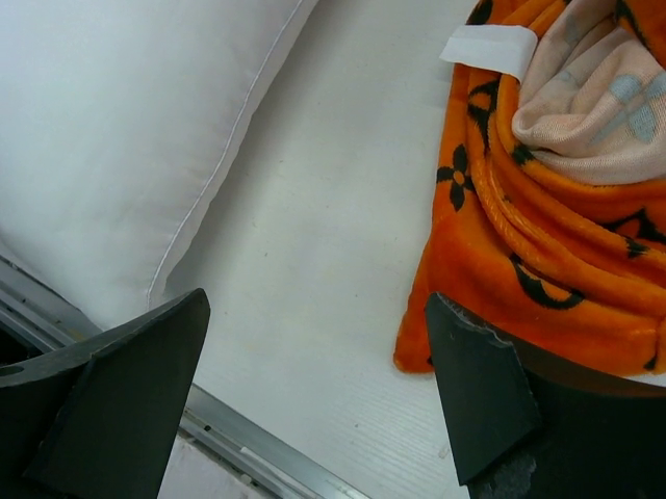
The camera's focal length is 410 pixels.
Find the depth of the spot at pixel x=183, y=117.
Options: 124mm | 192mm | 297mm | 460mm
297mm
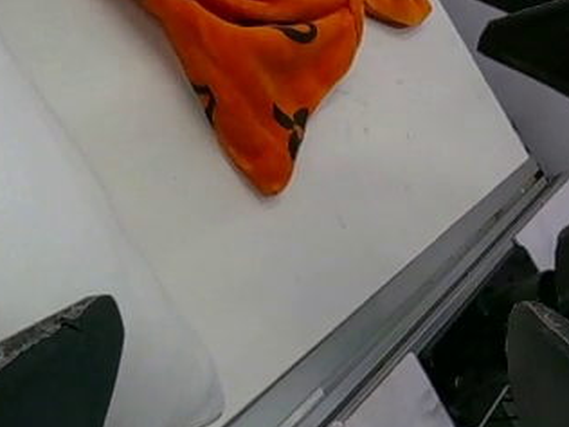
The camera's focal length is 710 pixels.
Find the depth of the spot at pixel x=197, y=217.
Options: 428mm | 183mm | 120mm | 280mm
428mm
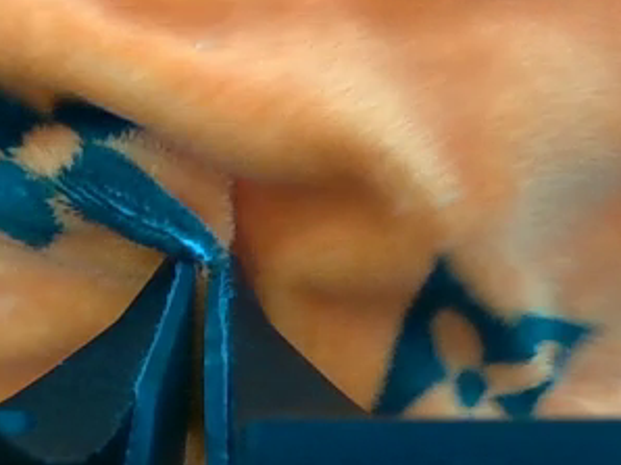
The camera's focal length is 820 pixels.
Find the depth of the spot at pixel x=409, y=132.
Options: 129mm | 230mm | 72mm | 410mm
129mm
